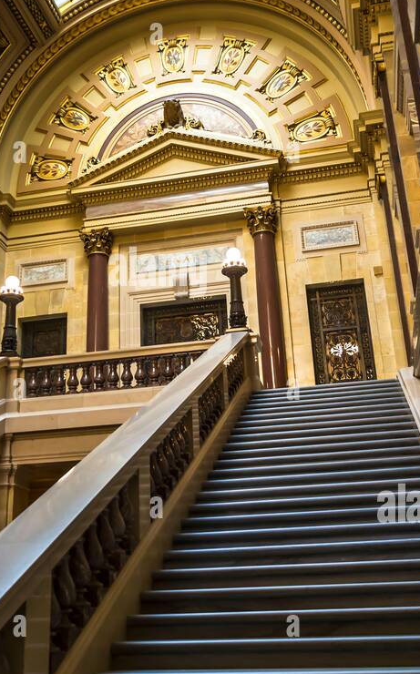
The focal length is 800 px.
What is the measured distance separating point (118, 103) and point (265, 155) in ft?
12.9

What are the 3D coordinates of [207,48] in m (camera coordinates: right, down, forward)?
(-0.07, -6.46, 17.89)

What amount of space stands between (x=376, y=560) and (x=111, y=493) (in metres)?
1.57

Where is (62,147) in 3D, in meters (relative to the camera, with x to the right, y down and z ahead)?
(-3.34, -4.30, 17.91)

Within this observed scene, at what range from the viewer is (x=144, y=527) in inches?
195

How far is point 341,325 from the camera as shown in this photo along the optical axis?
616 inches

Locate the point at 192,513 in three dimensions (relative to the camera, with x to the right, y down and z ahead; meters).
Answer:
(-0.13, 1.29, 5.95)

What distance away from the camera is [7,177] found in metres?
17.8

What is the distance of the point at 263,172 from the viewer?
53.5 ft

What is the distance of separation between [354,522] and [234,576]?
108 cm

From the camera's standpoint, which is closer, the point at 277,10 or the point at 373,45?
the point at 373,45

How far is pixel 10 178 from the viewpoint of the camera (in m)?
17.8

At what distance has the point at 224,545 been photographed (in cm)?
535

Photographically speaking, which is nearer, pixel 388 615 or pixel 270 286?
pixel 388 615

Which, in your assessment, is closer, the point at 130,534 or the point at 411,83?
the point at 130,534

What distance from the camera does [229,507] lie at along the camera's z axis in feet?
19.6

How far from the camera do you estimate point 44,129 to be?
711 inches

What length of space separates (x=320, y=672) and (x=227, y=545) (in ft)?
5.84

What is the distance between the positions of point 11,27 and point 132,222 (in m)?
5.13

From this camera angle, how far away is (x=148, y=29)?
719 inches

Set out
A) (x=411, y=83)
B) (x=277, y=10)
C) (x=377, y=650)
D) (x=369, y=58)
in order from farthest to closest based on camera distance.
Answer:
(x=277, y=10) → (x=369, y=58) → (x=411, y=83) → (x=377, y=650)

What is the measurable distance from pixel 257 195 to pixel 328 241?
172 cm

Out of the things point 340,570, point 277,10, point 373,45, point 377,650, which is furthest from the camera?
point 277,10
